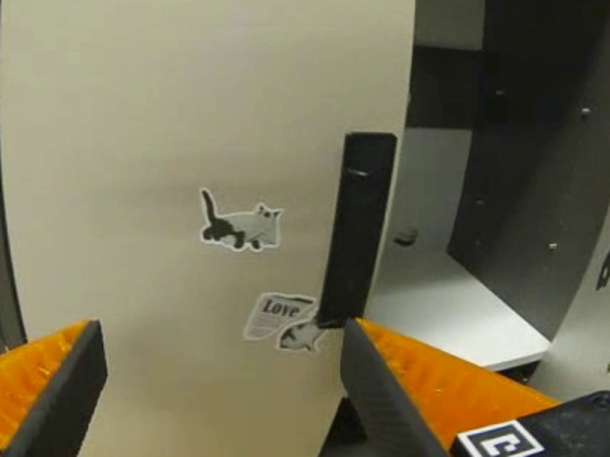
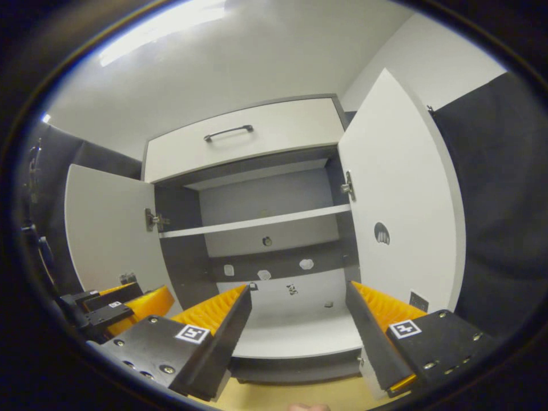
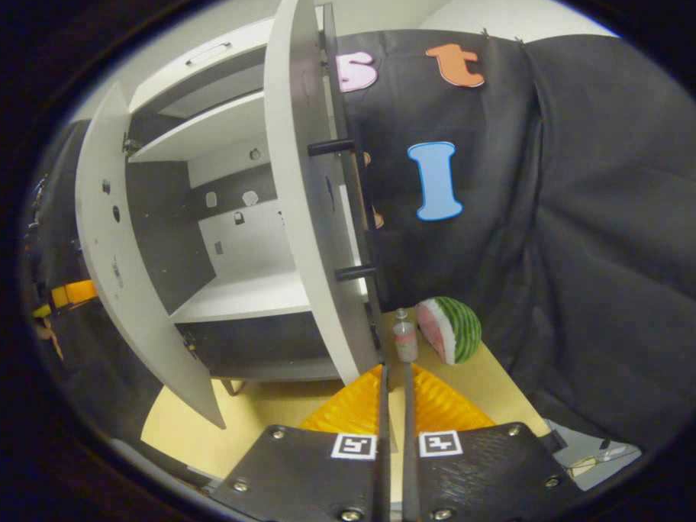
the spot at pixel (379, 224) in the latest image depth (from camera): 58.3 centimetres
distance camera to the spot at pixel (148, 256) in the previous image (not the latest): 31.5 centimetres
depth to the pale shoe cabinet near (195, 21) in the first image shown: 23.5 centimetres
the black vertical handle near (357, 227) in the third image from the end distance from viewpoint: 27.6 centimetres
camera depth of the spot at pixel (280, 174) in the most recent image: 9.9 centimetres
